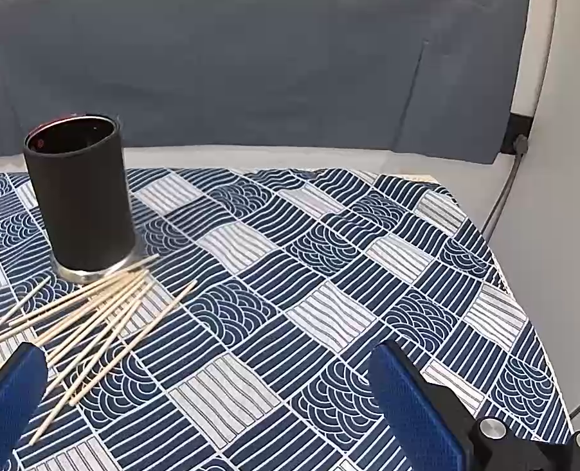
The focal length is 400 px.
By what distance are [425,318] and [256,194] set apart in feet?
0.979

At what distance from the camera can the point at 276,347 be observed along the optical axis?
381mm

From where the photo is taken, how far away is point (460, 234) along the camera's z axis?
1.787ft

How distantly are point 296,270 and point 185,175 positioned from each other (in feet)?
0.853

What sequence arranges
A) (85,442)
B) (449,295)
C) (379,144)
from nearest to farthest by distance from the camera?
(85,442), (449,295), (379,144)

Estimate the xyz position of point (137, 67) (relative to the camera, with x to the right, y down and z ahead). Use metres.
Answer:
(-0.237, -0.276, 0.566)

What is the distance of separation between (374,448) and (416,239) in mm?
312

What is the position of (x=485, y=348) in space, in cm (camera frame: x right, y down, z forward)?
(23.1, 12.5, 40.3)

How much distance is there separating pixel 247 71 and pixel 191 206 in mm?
244

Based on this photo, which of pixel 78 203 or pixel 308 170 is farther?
pixel 308 170

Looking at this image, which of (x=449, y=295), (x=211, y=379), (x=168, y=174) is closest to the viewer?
(x=211, y=379)

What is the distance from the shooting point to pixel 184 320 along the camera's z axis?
392 millimetres

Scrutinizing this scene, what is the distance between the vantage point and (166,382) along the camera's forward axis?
0.332 m

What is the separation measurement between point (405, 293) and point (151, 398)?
30.6cm

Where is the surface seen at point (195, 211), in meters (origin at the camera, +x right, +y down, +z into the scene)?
(-0.130, -0.033, 0.534)

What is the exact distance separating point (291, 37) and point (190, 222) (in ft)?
1.093

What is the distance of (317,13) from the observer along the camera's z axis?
1.815ft

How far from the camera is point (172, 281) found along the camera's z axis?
43.2cm

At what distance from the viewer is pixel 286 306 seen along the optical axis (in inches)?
16.73

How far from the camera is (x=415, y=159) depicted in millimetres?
739

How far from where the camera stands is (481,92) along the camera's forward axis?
66.4 centimetres

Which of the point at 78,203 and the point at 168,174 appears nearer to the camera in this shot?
the point at 78,203

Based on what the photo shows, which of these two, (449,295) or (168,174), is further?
(168,174)
